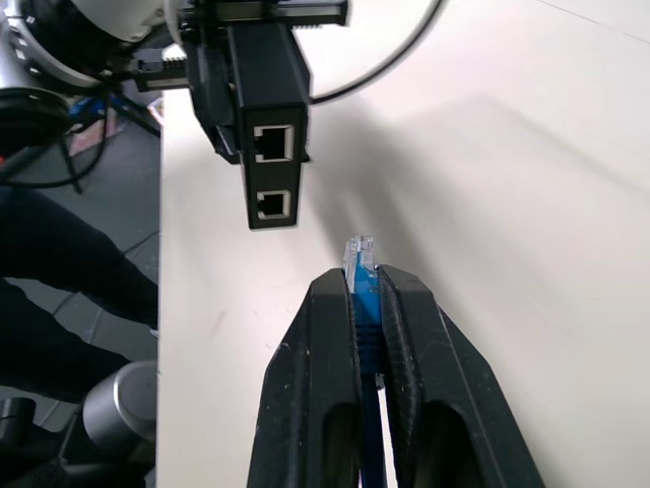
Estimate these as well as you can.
Prompt: What depth does the camera see the surface at (396, 211) at, in centimeters? Format: JSON
Response: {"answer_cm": 24.1}

Prompt: How far apart, point to point, are the surface at (370, 331) and the surface at (203, 283), in centimeters? Format: JSON
Response: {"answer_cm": 18.7}

Prompt: Work out how far the surface at (396, 211) is from the surface at (223, 54). I need it in centimeters. Format: JSON
Response: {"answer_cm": 13.8}

Prompt: What depth does the camera see the surface at (288, 216) at, in centimeters? Format: JSON
Response: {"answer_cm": 15.8}

Prompt: How far away does the surface at (63, 27) sit from the point where this was shot, in centimeters? Format: JSON
Response: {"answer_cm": 21.5}

Prompt: camera to the surface at (215, 297) distance pls
I need it in centimeters. Format: JSON
Response: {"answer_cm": 23.8}

Prompt: How far from the camera would you say the surface at (370, 331) is, in centimeters? Format: JSON
Response: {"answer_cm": 8.0}

Prompt: So which is further, the surface at (203, 283) or the surface at (223, 54)? Format: JSON
Response: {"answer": "surface at (203, 283)"}

